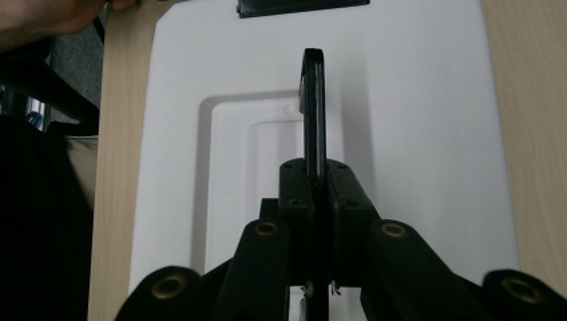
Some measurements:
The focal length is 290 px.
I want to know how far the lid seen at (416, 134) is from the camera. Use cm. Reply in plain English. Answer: The lid seen at (416, 134) is at a depth of 11.1 centimeters.
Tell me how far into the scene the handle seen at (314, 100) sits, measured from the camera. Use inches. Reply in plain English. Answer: Measured from the camera, the handle seen at (314, 100) is 3.6 inches away.
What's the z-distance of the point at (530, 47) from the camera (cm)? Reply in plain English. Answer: Looking through the camera, the point at (530, 47) is about 26.9 centimeters away.
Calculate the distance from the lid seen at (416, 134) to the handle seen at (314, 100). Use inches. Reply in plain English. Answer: The lid seen at (416, 134) and the handle seen at (314, 100) are 1.8 inches apart.
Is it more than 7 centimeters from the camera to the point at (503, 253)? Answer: Yes
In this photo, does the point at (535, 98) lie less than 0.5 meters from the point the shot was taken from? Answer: Yes
